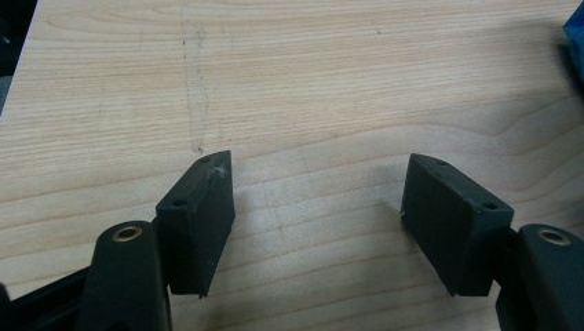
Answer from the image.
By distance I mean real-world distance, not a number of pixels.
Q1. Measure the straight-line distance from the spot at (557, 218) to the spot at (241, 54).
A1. roughly 155 millimetres

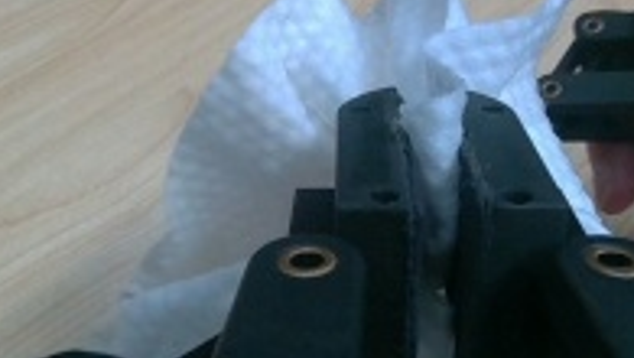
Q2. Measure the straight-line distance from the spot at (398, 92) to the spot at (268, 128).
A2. roughly 24 millimetres

